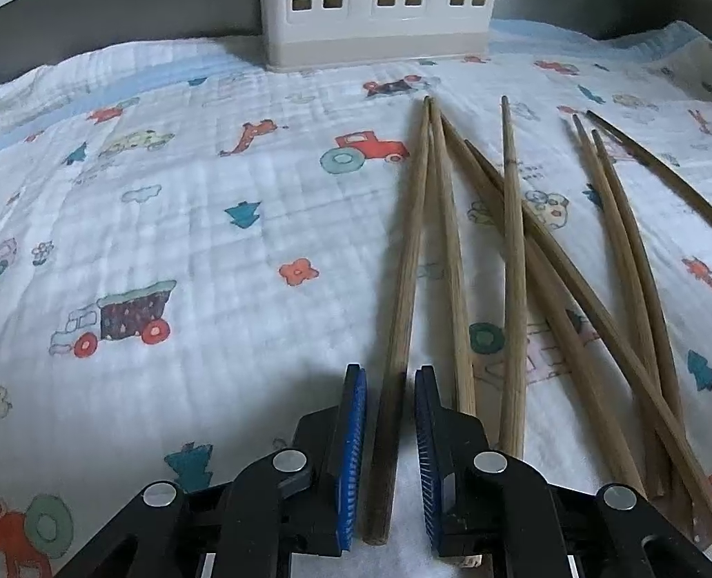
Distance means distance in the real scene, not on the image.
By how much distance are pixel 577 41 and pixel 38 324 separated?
21.89 inches

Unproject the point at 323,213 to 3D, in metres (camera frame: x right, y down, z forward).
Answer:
(-0.014, -0.032, 0.179)

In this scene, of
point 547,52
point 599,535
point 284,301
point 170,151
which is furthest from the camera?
point 547,52

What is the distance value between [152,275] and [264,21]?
0.216 meters

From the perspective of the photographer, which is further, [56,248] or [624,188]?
[624,188]

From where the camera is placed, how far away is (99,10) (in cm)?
25.9

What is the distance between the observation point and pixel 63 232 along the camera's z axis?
0.176 metres

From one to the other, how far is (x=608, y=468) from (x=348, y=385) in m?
0.085

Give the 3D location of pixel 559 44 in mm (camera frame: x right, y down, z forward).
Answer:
(217, -266, 368)

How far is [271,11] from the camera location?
0.251 meters

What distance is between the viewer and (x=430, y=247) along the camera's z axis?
6.52 inches

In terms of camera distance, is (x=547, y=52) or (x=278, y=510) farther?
(x=547, y=52)

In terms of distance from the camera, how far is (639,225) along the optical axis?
176 millimetres

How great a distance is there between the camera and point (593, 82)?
0.972 feet

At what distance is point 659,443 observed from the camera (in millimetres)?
107

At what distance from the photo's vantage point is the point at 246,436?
0.118 meters

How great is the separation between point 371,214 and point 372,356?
0.068m

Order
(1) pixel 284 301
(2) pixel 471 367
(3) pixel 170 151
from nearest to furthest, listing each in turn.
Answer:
(2) pixel 471 367 → (1) pixel 284 301 → (3) pixel 170 151

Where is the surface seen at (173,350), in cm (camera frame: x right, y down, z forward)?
(-6.3, 2.1, 13.7)

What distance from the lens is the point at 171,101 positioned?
26.0 cm

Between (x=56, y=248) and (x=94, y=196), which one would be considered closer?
(x=56, y=248)

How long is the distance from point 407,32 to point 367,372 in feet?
0.886

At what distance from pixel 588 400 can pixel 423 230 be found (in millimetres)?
93
